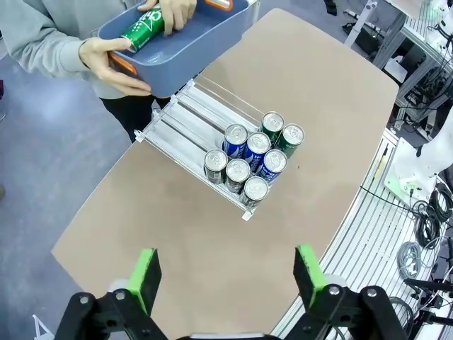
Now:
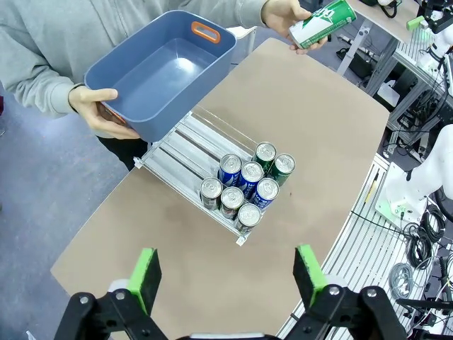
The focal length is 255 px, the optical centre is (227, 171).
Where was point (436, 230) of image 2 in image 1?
[444, 209]
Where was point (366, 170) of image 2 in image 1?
[376, 144]
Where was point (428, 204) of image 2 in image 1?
[437, 182]
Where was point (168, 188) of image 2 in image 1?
[170, 161]
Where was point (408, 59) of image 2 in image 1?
[416, 34]
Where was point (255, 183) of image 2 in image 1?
[262, 155]
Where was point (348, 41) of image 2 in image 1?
[354, 16]
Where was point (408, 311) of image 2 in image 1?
[415, 292]
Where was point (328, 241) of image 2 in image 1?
[337, 217]
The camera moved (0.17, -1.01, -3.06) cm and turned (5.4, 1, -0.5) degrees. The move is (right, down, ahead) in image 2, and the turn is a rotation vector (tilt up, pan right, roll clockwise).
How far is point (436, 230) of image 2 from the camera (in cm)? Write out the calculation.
In image 1: (444, 209)
Lens distortion: too large to triangulate
Depth ≈ 84.1 cm
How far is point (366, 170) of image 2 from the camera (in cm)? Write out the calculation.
In image 1: (376, 144)
Lens distortion: too large to triangulate
Depth ≈ 76.7 cm
